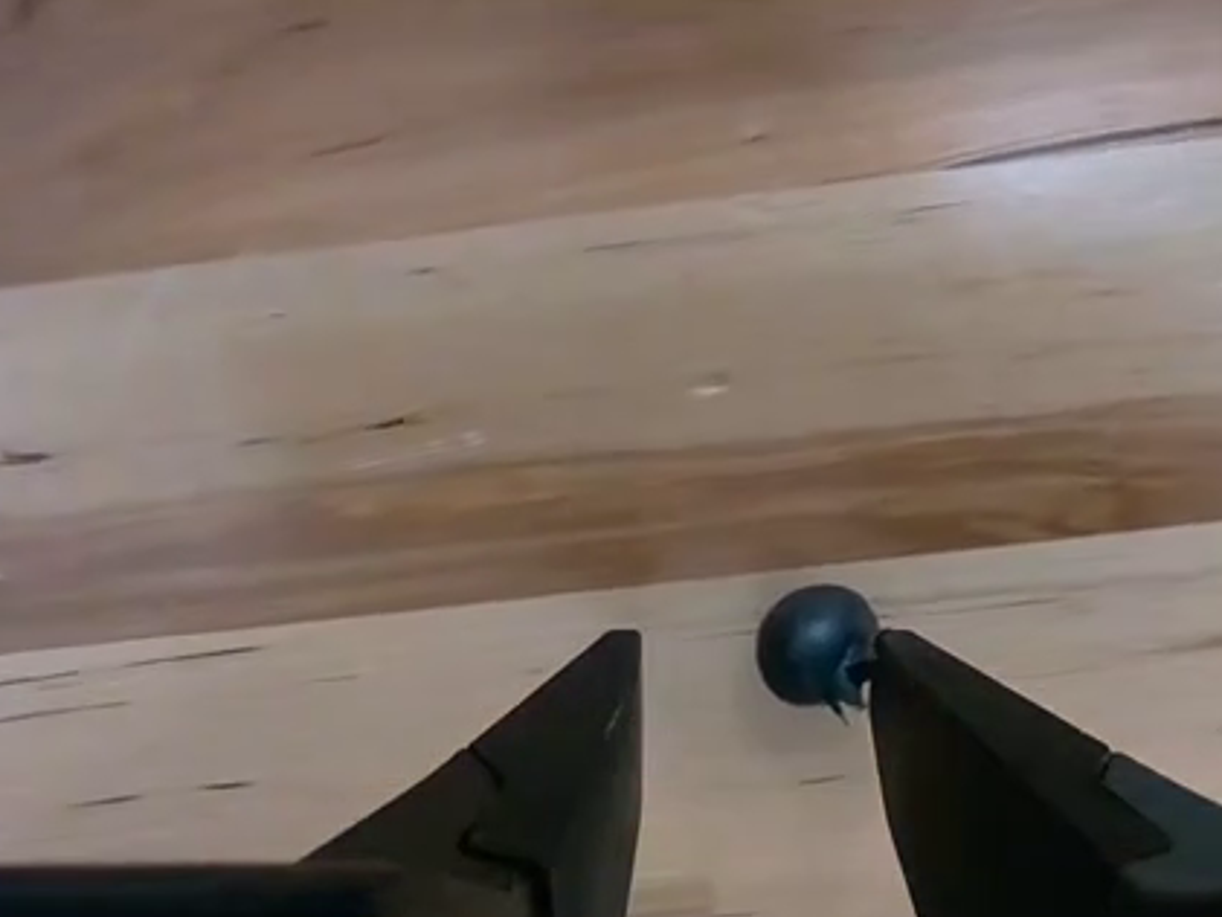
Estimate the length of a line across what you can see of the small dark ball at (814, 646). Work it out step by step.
Real span ≈ 1.6 cm
Edges: (802, 707), (828, 585)
Apparent span = √((828 - 802)² + (707 - 585)²) = 125 px
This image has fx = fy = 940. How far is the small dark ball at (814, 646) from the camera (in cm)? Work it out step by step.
Distance from the camera = focal length × real span / apparent span = 940 × 1.6 / 125 = 12.0 cm
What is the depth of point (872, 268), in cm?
10.0
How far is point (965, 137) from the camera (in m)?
0.095
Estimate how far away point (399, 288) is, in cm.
10.1
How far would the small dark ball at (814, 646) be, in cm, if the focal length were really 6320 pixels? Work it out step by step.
Distance from the camera = focal length × real span / apparent span = 6320 × 1.6 / 125 = 80.9 cm
